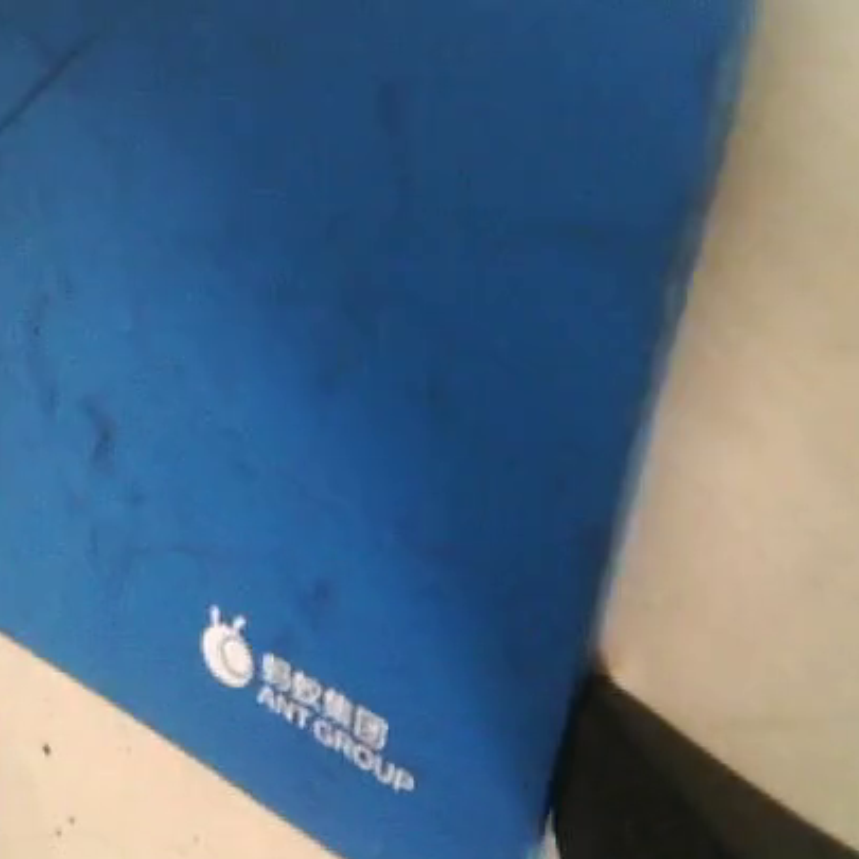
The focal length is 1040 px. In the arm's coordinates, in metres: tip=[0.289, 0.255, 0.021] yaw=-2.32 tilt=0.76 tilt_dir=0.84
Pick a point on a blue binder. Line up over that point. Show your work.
Blue binder: at (244, 321)
Spot straight below the gripper: (352, 697)
Gap right in the image ≈ -0.015 m
Gap up in the image ≈ 0.044 m
Image right, in the arm's axes = (cos(yaw), sin(yaw)) = (cos(-2.32), sin(-2.32)) = (-0.681, -0.732)
Image up, in the arm's axes = (-sin(yaw), cos(yaw)) = (0.732, -0.681)
Move = gap right * image right + gap up * image up = -0.015 * (-0.681, -0.732) + 0.044 * (0.732, -0.681) = (0.042, -0.019) m
Goal = tip + move = (0.289, 0.255) + (0.042, -0.019) = (0.331, 0.236) m
Distance to move = sqrt(0.042^2 + (-0.019)^2) = 0.046 m
Lined up to begin with (within 0.02 m)? 0.046 >= 0.02, so no
